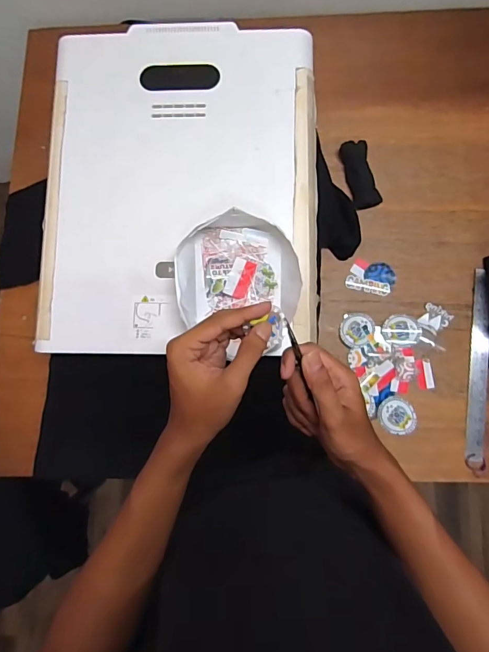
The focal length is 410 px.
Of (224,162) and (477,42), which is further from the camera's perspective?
(477,42)

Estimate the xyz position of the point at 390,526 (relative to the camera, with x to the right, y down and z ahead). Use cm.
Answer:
(13.8, 19.0, 40.3)

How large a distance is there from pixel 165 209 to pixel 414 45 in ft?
2.11

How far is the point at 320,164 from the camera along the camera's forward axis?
737 millimetres

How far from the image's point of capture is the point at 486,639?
0.38 m

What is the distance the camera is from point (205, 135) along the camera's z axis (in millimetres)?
593

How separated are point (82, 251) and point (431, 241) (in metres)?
0.60

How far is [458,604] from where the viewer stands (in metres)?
0.39

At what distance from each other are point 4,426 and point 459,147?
0.97 meters

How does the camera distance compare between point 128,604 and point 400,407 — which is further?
point 400,407

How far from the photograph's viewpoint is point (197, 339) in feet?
1.19

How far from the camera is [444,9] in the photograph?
2.710 feet

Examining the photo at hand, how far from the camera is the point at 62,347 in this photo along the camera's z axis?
58.3 cm

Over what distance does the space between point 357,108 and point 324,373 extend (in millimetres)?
641

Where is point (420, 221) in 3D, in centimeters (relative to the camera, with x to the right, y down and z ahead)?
(32.1, -19.3, 74.2)

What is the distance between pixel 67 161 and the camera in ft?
1.97

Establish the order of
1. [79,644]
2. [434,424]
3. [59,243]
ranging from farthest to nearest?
[434,424] → [59,243] → [79,644]

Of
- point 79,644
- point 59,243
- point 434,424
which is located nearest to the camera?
point 79,644

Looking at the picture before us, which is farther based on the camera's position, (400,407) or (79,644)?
(400,407)

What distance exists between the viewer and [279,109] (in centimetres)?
59.3

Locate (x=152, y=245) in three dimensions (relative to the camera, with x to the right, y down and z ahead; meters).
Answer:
(-0.136, -0.119, 0.588)

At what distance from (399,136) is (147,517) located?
2.468 ft

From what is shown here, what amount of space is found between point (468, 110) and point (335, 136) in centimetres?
25.2
